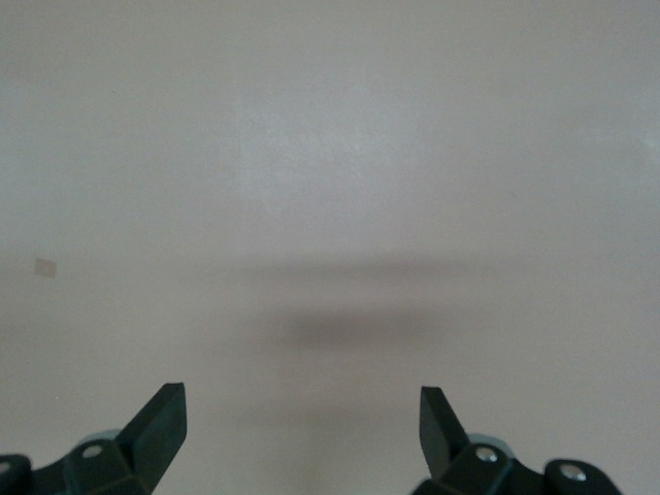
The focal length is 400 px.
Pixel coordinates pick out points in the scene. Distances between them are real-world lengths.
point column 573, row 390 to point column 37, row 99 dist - 85.0 centimeters
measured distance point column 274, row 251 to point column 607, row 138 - 47.6 centimeters
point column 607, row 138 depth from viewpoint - 53.2 centimeters
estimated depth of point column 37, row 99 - 52.7 centimeters
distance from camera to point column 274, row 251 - 55.1 centimeters
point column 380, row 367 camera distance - 57.3 centimeters
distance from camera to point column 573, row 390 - 57.7 centimeters
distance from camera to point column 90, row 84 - 52.4 centimeters
